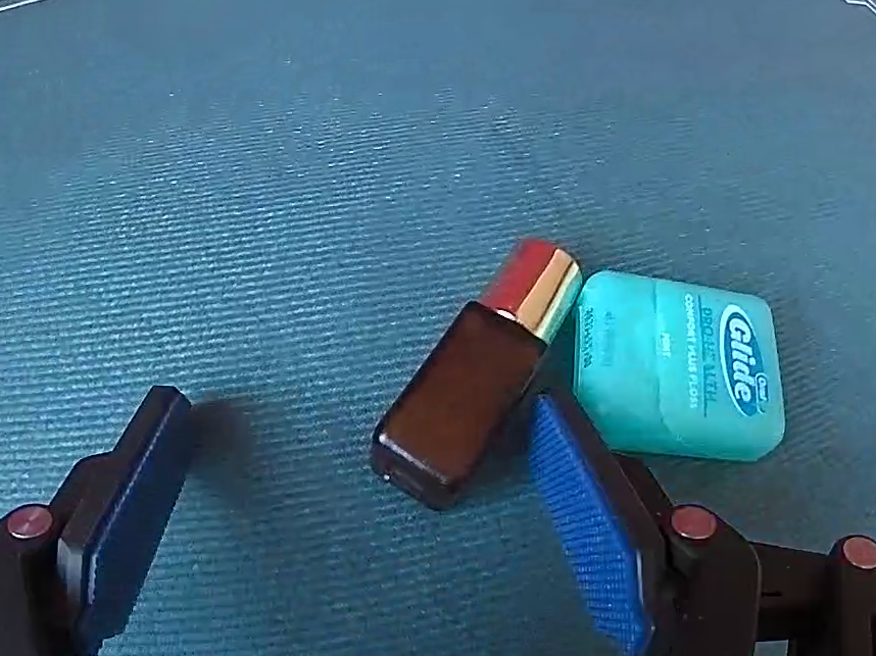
Question: What's the actual width across the small dark bottle @ (430, 439)? I need it in inches.
Answer: 0.8

Question: What distance separates the teal box @ (674, 365) from the small dark bottle @ (430, 439)? I need it in inches.
Answer: 2.1

Question: i need the depth for the shiny metal cap @ (538, 283)
I need it in inches.
Answer: 4.9

Question: Estimate the distance from the camera to the small dark bottle @ (430, 439). I need it in inches.
Answer: 4.2

